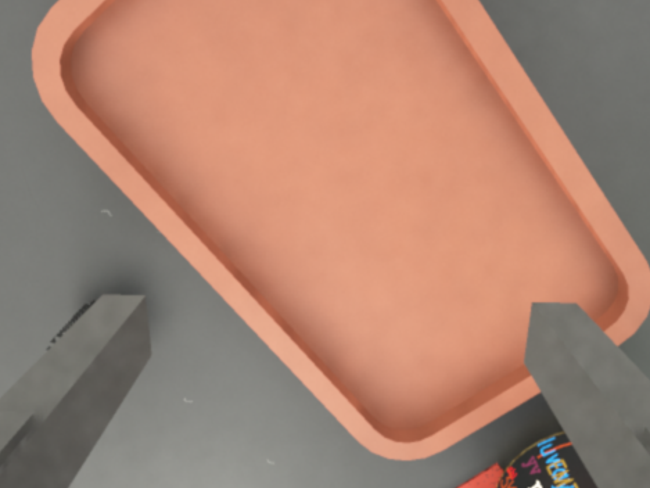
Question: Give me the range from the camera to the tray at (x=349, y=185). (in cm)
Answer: 17.5 cm

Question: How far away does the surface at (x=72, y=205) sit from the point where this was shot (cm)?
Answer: 18.2 cm

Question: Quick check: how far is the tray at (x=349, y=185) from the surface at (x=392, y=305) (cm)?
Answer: 4.3 cm

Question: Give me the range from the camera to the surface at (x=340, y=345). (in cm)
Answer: 19.4 cm

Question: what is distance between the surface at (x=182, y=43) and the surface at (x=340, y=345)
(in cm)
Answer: 10.6 cm

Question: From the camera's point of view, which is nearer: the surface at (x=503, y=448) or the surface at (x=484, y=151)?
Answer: the surface at (x=484, y=151)

